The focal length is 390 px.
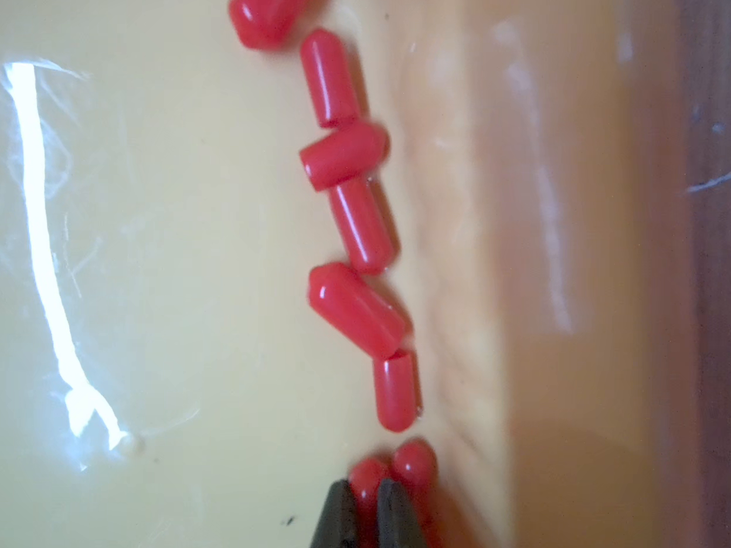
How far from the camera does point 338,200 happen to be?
90 mm

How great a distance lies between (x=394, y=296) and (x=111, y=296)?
0.210ft

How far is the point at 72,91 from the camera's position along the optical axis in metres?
0.085

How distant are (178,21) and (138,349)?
67 millimetres

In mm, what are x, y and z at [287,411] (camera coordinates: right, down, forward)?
(-19, 31, 96)

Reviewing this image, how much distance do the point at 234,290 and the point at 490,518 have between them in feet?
0.285

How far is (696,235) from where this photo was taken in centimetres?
10.7

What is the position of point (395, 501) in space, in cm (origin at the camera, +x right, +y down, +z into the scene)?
(0.7, 4.5, 8.3)

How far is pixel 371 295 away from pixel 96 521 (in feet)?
0.271

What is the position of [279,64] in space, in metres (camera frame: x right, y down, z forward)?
(-0.019, -0.043, 0.089)

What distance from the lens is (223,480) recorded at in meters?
0.096

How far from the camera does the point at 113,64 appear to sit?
8.5 cm

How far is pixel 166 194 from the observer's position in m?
0.089

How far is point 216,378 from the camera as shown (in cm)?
9.4

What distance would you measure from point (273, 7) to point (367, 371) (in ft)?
0.253

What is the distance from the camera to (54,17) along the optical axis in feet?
0.273

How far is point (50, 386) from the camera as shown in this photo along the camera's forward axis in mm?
91
